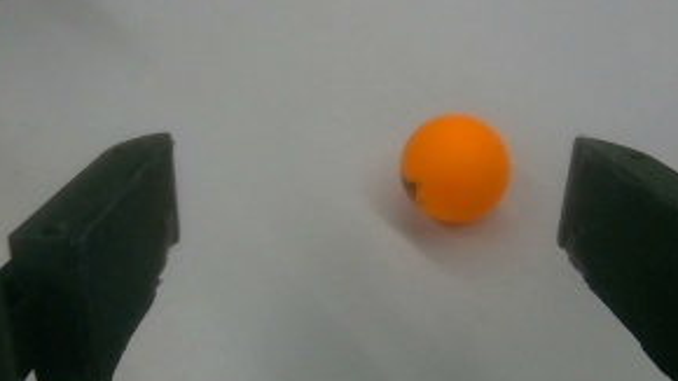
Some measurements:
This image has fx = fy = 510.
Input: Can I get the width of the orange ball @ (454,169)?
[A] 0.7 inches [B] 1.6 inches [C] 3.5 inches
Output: B
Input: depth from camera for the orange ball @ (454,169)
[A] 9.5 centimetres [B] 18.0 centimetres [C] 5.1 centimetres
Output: B
